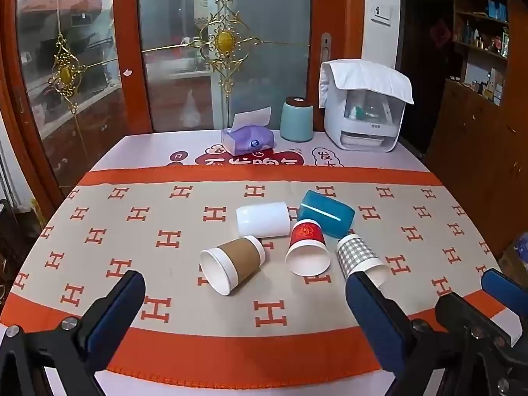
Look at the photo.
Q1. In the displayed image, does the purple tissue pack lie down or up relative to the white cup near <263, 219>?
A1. Up.

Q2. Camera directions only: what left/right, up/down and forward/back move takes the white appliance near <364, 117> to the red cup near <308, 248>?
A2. Left 28.5 cm / down 34.4 cm / back 29.9 cm.

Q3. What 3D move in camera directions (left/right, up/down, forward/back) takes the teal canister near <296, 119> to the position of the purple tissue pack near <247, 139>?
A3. Left 15.6 cm / down 8.1 cm / back 4.1 cm.

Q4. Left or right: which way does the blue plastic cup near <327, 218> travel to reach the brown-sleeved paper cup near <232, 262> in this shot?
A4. Left.

